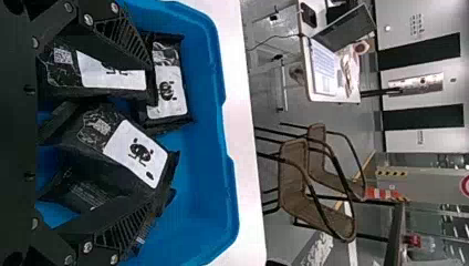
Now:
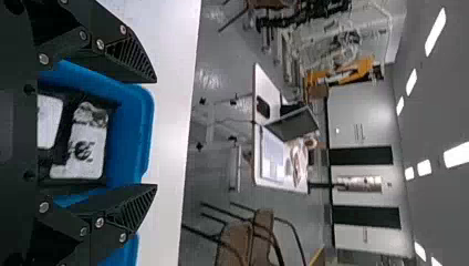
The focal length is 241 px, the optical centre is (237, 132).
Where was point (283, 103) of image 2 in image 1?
[329, 6]
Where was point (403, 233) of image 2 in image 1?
[466, 130]
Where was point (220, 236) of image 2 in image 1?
[280, 154]
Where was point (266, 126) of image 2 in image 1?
[313, 38]
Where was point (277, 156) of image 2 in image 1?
[327, 69]
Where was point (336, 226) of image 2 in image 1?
[388, 132]
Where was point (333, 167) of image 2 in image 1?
[383, 72]
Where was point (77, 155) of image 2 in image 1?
[163, 96]
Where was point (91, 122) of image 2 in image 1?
[165, 62]
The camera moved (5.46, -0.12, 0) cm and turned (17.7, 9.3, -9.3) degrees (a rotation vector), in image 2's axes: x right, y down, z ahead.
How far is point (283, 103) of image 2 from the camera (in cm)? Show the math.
Match in image 1: (329, 6)
Lens distortion: small
Corrected for the turn = (329, 6) rotated by (-17.7, -9.3, 9.3) degrees = (291, 104)
Shift in x = 291 - 283 = 8 px, too small to triangulate
Depth by eye ≈ 156.1 cm
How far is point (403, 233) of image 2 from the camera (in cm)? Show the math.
Match in image 1: (466, 130)
Lens distortion: small
Corrected for the turn = (466, 130) rotated by (-17.7, -9.3, 9.3) degrees = (405, 234)
Shift in x = 405 - 403 = 2 px, too small to triangulate
Depth by eye ≈ 647.2 cm
